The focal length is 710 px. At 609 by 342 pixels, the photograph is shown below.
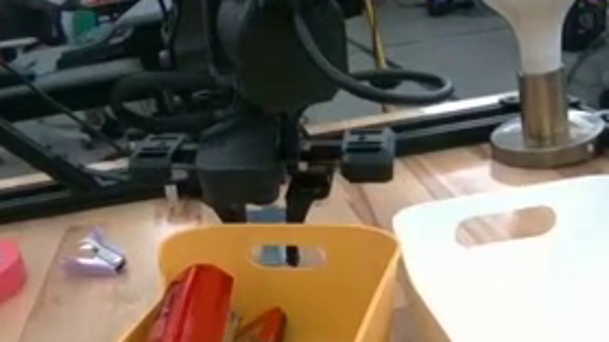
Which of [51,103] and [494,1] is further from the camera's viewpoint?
[51,103]

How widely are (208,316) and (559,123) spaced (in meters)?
0.46

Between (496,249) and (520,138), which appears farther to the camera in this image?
(520,138)

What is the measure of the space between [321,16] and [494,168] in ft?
1.20

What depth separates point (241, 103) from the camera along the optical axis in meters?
0.44

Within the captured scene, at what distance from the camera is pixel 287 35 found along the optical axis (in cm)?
38.0

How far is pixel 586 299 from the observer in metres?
0.43

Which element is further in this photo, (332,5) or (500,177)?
(500,177)

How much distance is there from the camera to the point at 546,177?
0.67 metres

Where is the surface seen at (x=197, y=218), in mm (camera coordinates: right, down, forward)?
(-101, 45, 658)

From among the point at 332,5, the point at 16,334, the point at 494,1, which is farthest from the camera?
the point at 494,1

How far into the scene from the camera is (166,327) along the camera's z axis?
342 millimetres

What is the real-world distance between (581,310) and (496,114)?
0.41 metres

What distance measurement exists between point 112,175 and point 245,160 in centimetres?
35.3

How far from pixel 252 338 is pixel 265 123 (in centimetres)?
12.9

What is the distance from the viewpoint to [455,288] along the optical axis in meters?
0.42

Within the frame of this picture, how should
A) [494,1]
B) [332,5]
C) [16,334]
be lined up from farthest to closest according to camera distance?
1. [494,1]
2. [16,334]
3. [332,5]

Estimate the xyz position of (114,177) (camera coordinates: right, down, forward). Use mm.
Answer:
(-200, 6, 729)

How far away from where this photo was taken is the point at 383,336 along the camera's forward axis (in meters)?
0.36

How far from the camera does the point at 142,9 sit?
46.69 inches

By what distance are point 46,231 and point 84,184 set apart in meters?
0.07

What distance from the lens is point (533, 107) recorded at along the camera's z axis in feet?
2.28

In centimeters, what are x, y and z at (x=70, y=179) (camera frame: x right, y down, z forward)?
(-24.4, 0.8, 71.5)
